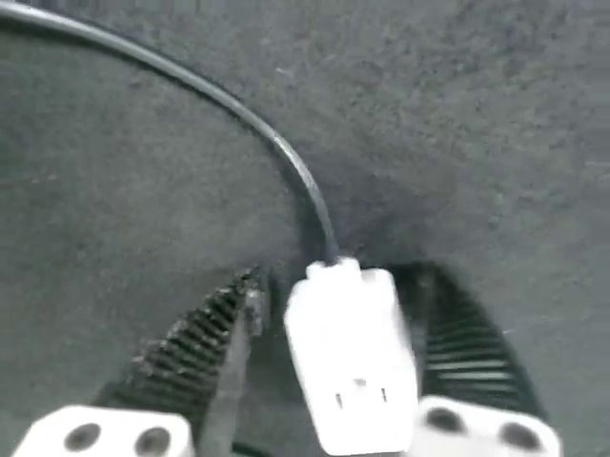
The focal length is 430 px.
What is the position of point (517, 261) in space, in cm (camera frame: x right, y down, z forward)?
(6.1, 1.1, 12.3)

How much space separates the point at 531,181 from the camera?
112 mm

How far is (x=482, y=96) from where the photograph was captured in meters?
0.102

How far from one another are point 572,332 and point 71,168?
0.153 m

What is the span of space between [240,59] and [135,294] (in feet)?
0.245

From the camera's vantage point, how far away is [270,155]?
0.109 meters

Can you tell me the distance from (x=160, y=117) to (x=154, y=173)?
15mm

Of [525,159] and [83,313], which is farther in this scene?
[83,313]

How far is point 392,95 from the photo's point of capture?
103 mm

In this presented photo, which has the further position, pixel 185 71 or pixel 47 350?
pixel 47 350

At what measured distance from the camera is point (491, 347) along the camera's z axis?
0.092 m

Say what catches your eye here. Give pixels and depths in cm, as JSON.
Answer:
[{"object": "outlet socket", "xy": [350, 362], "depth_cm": 11.0}]

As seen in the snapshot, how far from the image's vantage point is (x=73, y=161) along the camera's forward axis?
4.33 inches

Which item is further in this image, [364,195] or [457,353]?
[364,195]

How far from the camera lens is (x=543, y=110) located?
0.341 feet

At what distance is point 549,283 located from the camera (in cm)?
12.7

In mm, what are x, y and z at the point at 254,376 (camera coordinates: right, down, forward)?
(-15, 51, 144)

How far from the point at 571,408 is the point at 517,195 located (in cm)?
8.9
